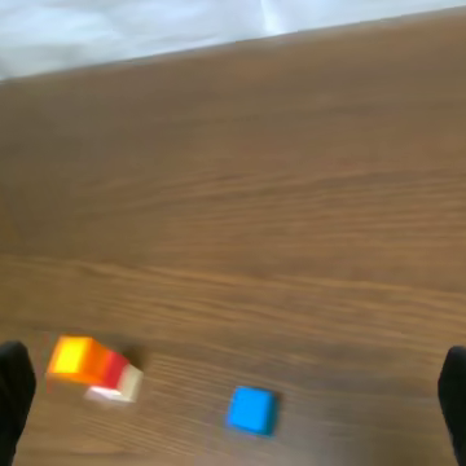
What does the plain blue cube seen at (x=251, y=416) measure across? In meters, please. The true width of the plain blue cube seen at (x=251, y=416) is 0.030 m.
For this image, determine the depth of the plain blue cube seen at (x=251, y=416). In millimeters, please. In this image, the depth of the plain blue cube seen at (x=251, y=416) is roughly 289 mm.
